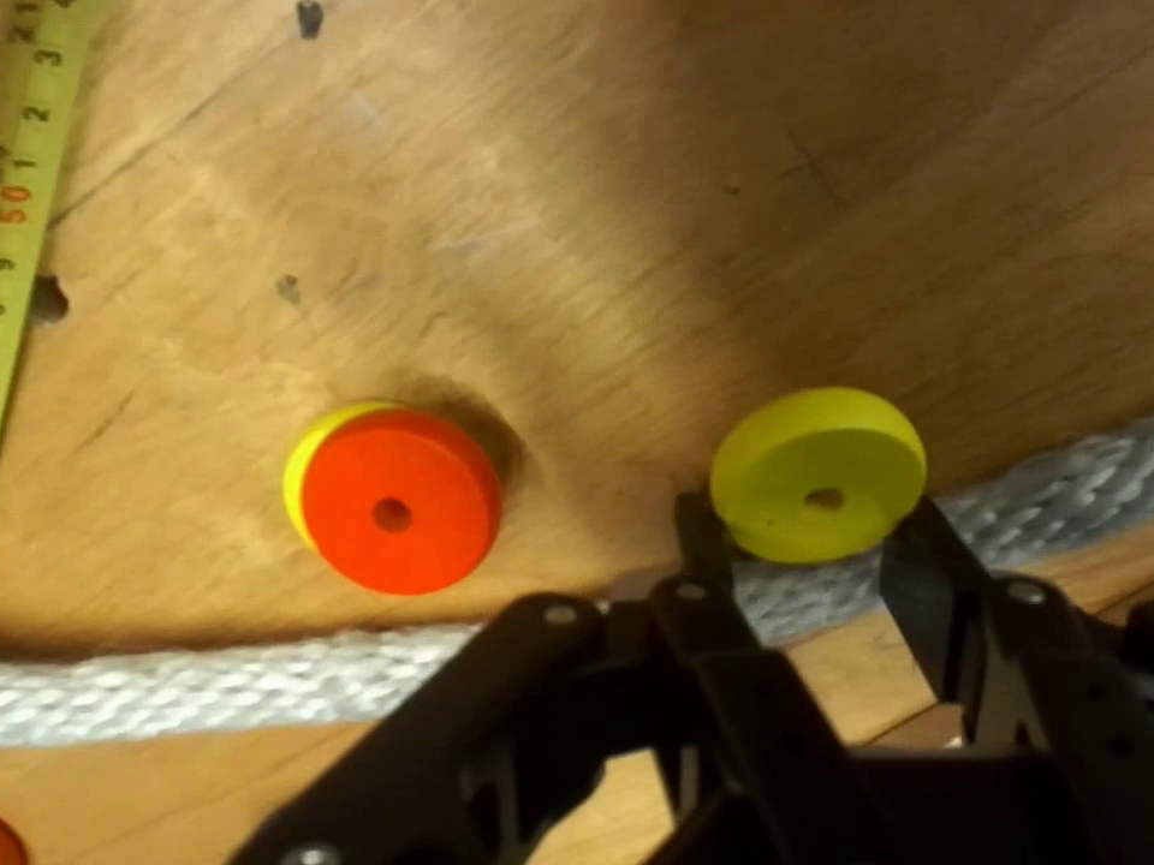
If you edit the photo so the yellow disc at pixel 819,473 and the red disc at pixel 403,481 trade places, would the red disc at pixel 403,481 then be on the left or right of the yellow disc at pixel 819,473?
right
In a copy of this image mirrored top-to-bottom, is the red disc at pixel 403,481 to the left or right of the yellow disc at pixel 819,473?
left
